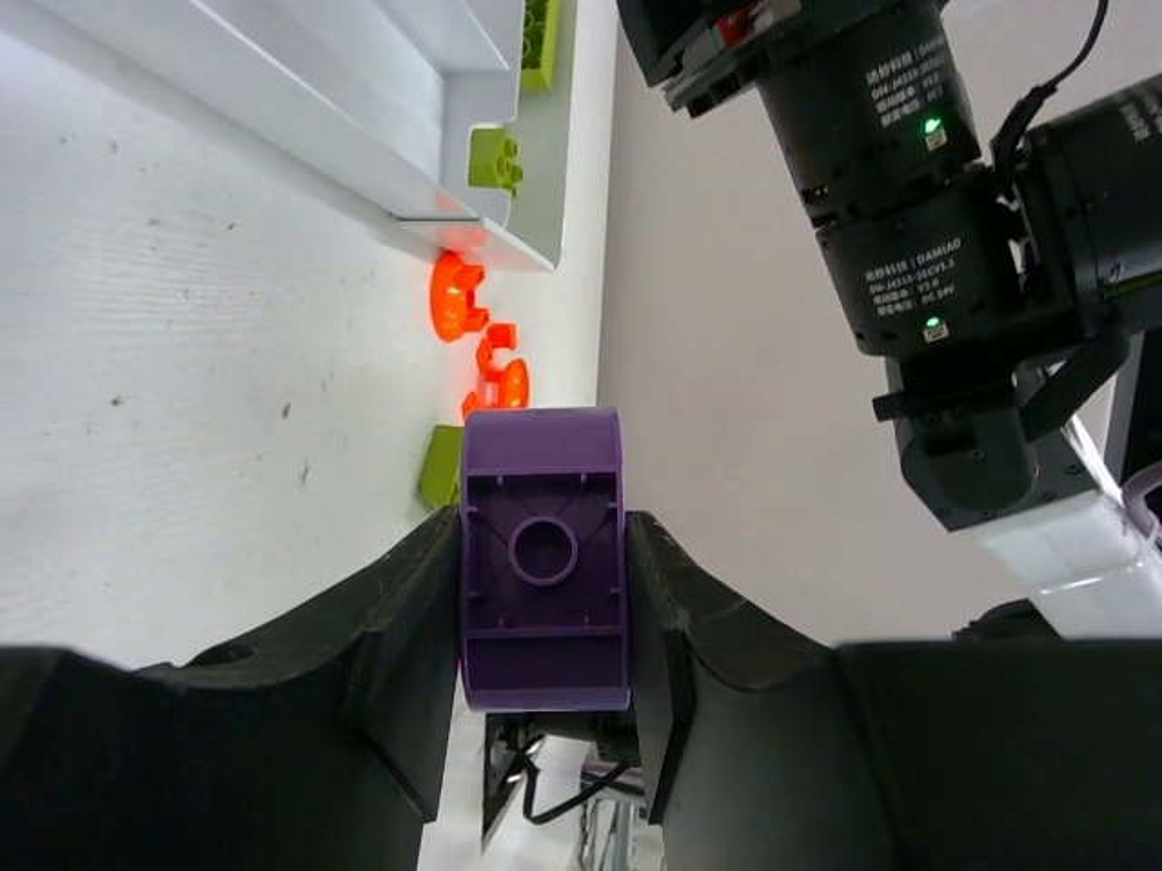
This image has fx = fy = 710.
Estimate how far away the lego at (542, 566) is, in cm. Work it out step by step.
Physical span ≈ 5.9 cm
Opposite edges: (539, 410), (546, 709)
Span in pixels = √((546 − 539)² + (709 − 410)²) = 299 px
Distance = focal length × physical span / span in pixels = 710 × 5.9 / 299 = 14.0 cm
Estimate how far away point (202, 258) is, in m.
0.206
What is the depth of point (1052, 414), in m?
0.254
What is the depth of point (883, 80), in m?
0.211
